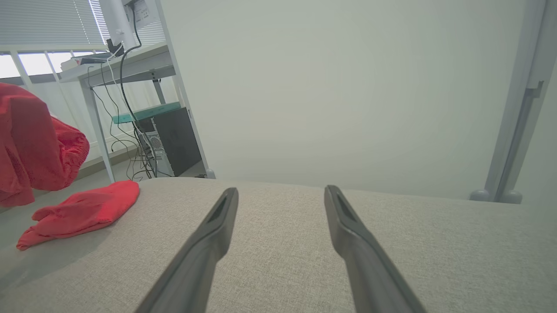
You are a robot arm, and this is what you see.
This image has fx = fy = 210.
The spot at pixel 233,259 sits 259 mm from the camera.
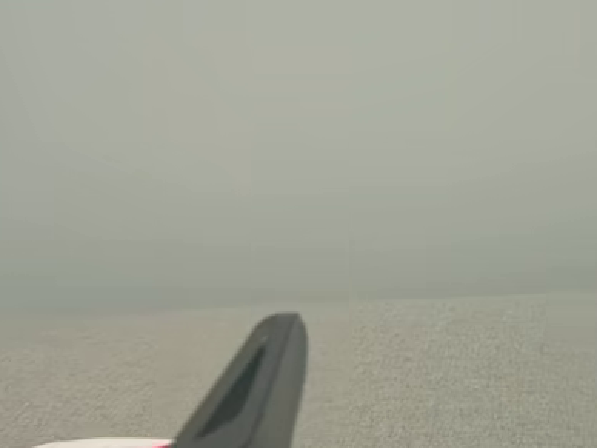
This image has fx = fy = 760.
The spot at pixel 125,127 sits 850 mm from the camera.
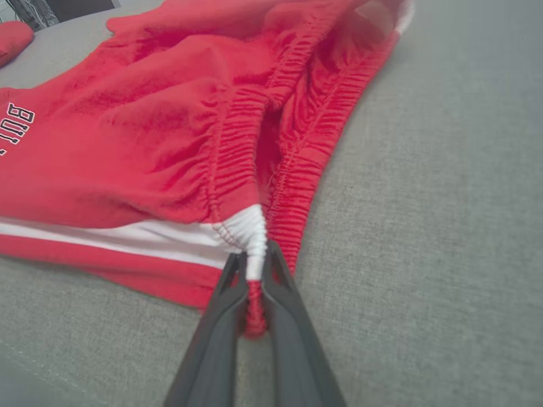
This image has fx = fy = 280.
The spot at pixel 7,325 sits 126 mm from the camera.
